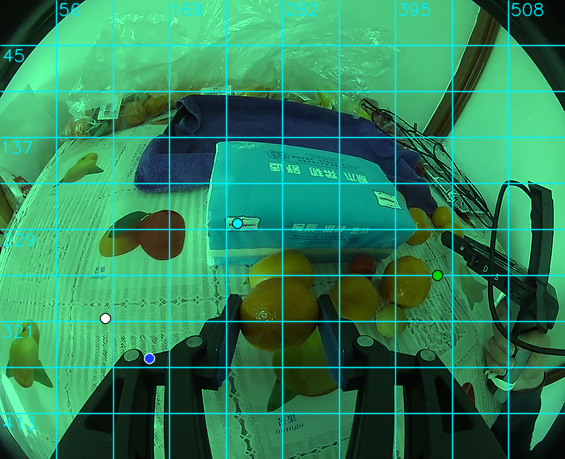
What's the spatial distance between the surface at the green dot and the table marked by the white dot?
Approx. 32.0 cm.
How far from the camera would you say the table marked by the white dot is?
Approx. 11.1 cm.
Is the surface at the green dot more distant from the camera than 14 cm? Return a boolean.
True
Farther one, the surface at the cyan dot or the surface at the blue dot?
The surface at the cyan dot.
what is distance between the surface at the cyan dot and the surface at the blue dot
Approx. 8.1 cm.
